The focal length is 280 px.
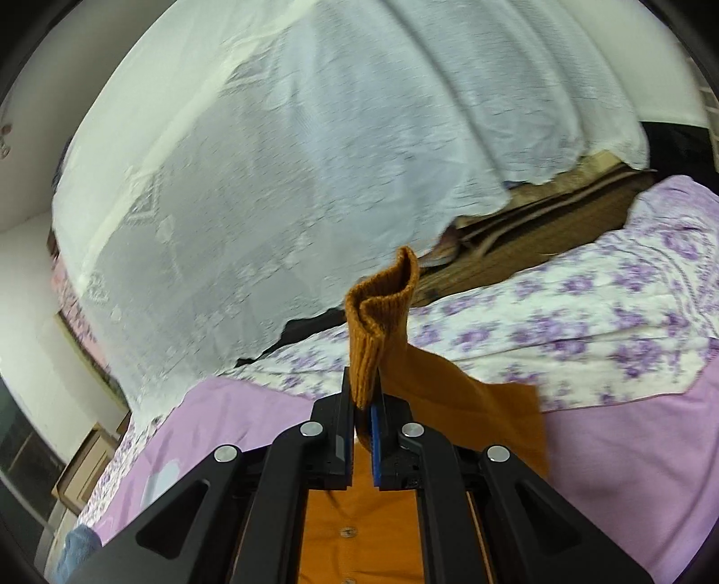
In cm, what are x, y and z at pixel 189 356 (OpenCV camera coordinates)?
(-55.6, 16.6, 75.6)

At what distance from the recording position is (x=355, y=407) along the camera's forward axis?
97 millimetres

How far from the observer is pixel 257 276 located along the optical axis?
619 millimetres

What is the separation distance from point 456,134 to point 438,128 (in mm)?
32

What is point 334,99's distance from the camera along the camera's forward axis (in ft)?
1.291

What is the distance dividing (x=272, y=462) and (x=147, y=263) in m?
0.831

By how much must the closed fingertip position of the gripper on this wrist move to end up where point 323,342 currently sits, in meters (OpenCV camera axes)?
(-0.078, 0.039, 0.423)

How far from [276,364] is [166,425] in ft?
1.643

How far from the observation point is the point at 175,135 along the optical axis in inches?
18.38

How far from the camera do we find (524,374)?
0.855ft

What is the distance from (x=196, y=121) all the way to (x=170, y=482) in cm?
81.7

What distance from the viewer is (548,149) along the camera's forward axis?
353mm

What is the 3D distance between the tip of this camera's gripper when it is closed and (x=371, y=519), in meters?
0.199

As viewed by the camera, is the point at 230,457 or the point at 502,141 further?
the point at 502,141

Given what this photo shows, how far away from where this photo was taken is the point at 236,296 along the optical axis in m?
0.649

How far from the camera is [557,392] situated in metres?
0.225

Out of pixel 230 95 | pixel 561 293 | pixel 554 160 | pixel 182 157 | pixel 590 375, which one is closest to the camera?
pixel 590 375

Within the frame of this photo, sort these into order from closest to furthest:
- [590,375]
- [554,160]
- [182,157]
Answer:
[590,375] < [554,160] < [182,157]

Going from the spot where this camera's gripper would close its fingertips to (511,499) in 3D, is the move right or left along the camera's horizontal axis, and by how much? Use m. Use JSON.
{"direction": "right", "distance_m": 0.035}

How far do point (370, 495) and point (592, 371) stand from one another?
269 mm

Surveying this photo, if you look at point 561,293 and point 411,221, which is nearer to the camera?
point 561,293

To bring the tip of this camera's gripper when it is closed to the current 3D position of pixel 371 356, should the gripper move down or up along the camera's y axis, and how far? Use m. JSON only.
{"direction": "up", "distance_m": 0.020}

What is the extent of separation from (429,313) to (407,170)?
0.808 feet

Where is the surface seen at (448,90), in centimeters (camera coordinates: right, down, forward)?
(14.0, -34.9, 33.3)

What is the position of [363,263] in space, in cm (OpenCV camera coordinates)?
(0.2, -8.4, 54.8)

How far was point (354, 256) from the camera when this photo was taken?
0.545m

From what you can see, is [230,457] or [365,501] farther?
[365,501]
